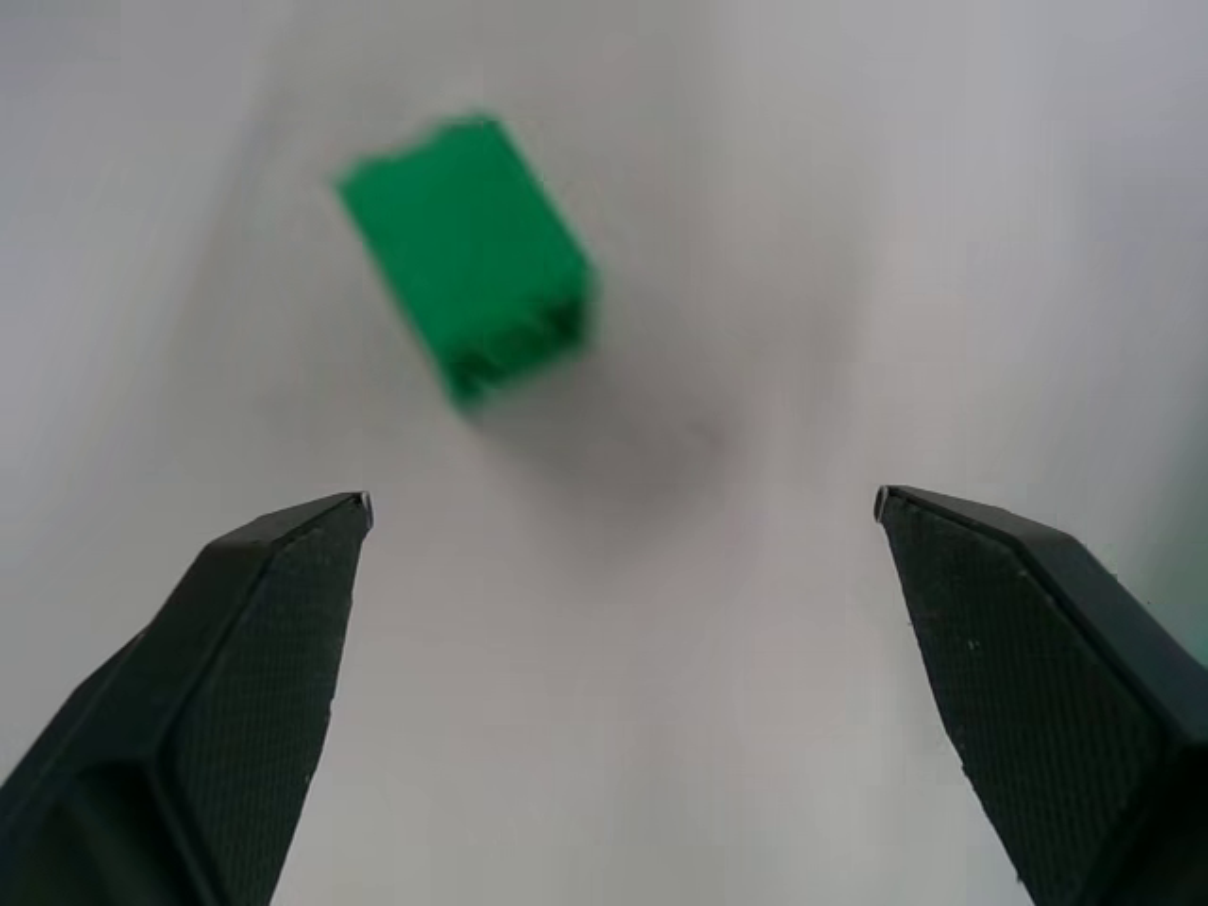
Input: To pick up the green block located at (x=467, y=240), how wide is it across in centimeters? Roughly is fine. Spell it out.
Output: three centimetres
Input: So how long's the green block located at (x=467, y=240) in centimeters? Roughly is fine. Spell it out.
Output: five centimetres
